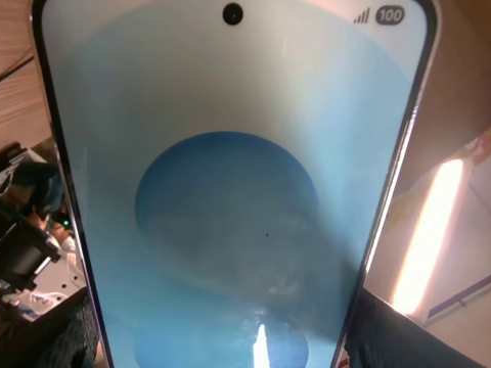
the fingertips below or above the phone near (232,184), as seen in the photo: below
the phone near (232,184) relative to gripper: right 3 mm, up 41 mm, back 7 mm
